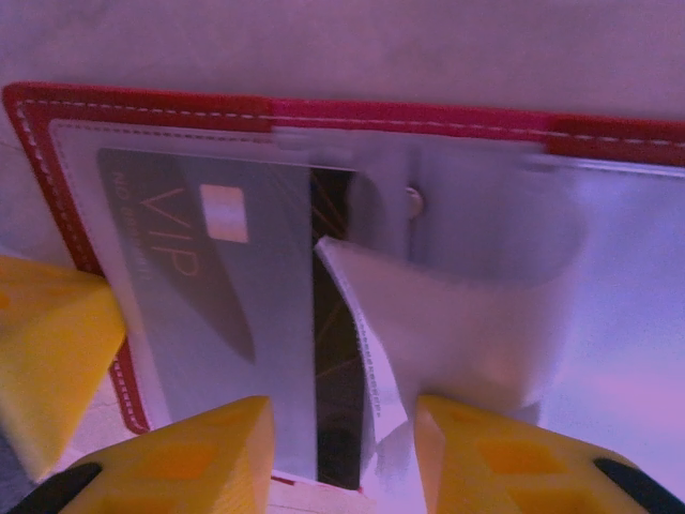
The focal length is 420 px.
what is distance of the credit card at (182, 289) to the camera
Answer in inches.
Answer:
3.8 inches
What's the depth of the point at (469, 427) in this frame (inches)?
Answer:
2.9 inches
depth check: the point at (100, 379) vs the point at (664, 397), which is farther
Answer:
the point at (100, 379)
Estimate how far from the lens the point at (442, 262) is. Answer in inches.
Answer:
3.0 inches
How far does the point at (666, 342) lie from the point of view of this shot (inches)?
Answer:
2.8 inches
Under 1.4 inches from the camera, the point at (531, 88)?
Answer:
no
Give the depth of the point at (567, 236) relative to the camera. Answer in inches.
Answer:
2.6 inches
